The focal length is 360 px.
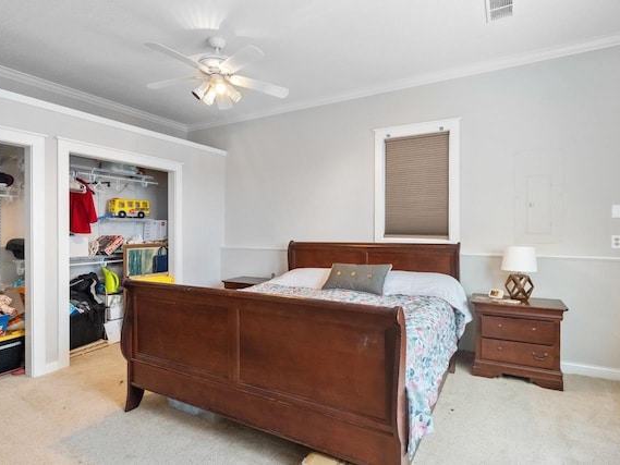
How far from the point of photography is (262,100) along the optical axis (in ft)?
14.0

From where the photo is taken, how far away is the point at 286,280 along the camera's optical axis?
3.64m

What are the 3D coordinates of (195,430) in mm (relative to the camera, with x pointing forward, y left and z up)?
(2202, 704, -1223)

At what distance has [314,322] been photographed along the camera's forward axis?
5.77 feet

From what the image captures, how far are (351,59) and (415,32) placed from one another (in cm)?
64

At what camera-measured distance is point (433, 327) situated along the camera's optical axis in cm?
222

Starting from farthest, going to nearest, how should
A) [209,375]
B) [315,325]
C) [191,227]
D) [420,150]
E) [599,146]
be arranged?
1. [191,227]
2. [420,150]
3. [599,146]
4. [209,375]
5. [315,325]

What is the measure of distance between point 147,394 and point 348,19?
10.4 ft

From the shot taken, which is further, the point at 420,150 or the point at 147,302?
the point at 420,150

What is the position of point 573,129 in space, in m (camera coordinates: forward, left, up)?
(2.99, -2.25, 0.88)

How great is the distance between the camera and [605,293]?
2901mm

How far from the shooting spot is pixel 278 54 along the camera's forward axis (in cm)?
313

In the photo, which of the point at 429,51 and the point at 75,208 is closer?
the point at 429,51

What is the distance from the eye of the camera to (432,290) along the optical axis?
2956mm

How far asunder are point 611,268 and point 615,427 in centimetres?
129

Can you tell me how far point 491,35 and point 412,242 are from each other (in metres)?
1.91

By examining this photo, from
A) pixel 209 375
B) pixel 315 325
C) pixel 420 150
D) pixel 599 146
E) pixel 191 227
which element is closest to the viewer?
pixel 315 325

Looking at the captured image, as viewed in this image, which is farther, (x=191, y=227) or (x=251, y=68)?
(x=191, y=227)

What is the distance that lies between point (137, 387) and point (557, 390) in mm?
3058

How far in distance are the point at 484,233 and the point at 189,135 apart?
13.9 ft

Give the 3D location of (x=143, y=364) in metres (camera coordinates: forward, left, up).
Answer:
(2.39, 1.11, -0.88)

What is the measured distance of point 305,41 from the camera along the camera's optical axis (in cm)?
291

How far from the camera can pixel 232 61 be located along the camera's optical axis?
253cm
